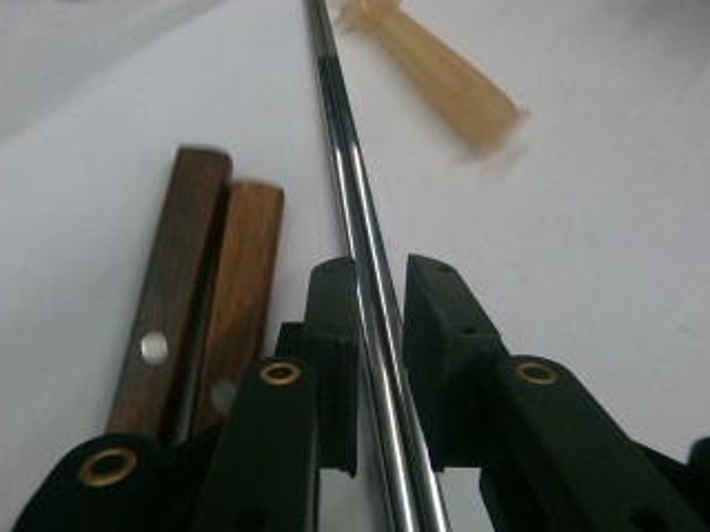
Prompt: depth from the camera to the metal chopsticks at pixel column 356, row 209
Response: 15.0 cm

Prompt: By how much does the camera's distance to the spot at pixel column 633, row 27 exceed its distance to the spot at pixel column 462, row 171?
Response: 5.9 cm

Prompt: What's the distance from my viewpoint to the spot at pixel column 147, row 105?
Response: 15.1 cm

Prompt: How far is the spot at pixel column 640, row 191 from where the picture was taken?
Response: 18.1 cm

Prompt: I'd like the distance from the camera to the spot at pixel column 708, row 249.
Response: 17.5 cm

